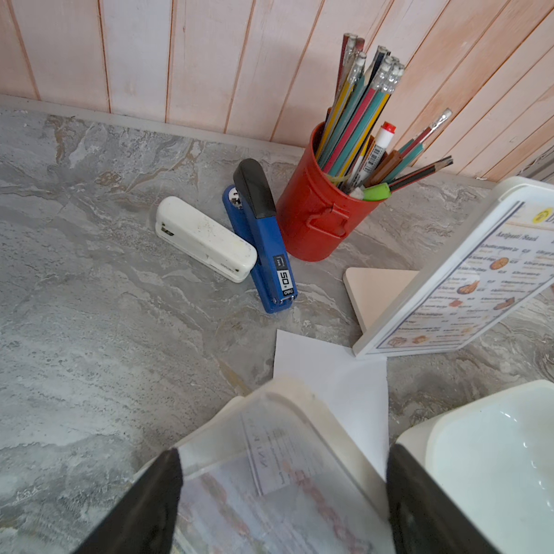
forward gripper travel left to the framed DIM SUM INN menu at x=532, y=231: 16.0 cm
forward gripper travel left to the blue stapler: 25.2 cm
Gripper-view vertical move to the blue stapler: up
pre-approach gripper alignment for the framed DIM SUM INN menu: right: 18.6 cm and up: 1.6 cm
